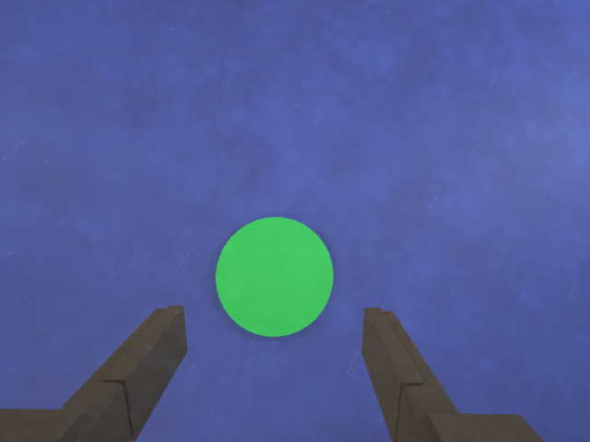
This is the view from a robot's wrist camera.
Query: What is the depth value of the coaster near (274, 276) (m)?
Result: About 0.218 metres.
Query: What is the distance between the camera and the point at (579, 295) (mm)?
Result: Roughly 258 millimetres from the viewpoint.
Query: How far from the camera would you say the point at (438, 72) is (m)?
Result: It's about 0.284 metres away.
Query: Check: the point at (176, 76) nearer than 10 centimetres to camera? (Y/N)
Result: N
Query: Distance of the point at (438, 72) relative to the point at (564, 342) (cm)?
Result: Straight line: 29.0 centimetres.
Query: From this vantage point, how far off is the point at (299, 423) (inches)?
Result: Estimated at 8.1 inches.
